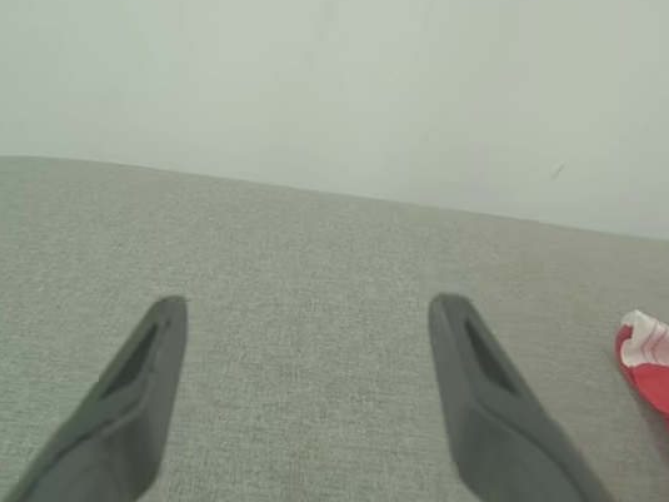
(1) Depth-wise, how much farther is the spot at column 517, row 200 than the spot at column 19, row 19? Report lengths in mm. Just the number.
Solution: 95
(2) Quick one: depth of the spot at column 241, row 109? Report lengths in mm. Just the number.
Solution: 664
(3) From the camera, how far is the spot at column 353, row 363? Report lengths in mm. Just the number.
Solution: 301
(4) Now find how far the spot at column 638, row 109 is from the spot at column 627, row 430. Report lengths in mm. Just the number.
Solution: 489
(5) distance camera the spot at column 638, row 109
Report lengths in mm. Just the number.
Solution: 676
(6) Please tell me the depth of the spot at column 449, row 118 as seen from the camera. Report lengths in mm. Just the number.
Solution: 675
